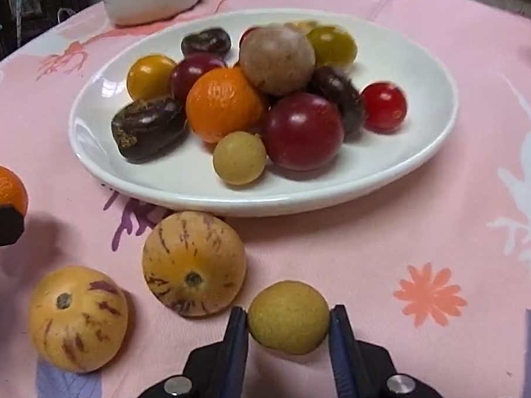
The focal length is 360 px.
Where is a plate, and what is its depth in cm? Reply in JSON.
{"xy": [431, 108], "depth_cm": 20.8}
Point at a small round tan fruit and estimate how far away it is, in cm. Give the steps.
Position in the image: (288, 326)
Endpoints: (288, 280), (288, 356)
Size in pixels = 356 − 280 = 76 px
Real size ≈ 2.6 cm
Depth = focal length × real size ÷ size in pixels = 360 × 2.6 ÷ 76 = 12.3 cm
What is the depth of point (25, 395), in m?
0.12
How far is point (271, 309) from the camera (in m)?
0.12
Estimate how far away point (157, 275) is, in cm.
12.8
